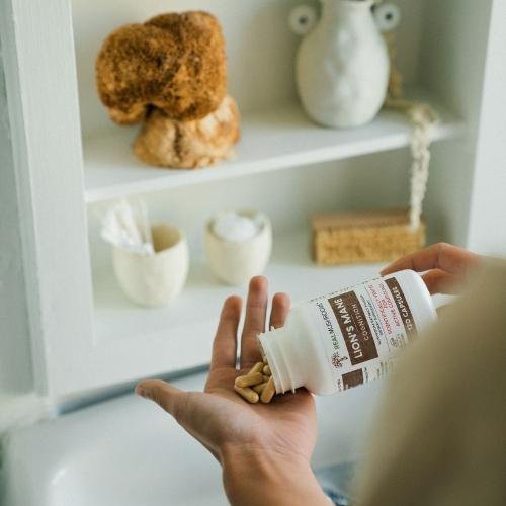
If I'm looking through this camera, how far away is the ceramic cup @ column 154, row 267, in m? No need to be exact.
1.5m from the camera.
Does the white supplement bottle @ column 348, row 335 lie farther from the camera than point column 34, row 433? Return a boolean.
False
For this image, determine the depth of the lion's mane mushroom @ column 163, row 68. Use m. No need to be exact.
The depth is 1.4m.
